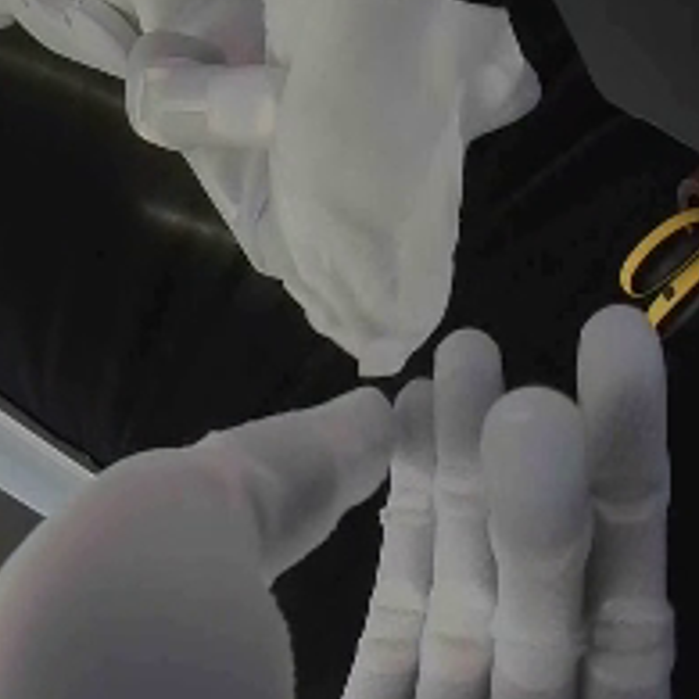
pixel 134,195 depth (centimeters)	112.5
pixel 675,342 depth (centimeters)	37.1
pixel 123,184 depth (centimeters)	110.8
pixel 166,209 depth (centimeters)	114.8
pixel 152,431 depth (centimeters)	150.5
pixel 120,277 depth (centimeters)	123.0
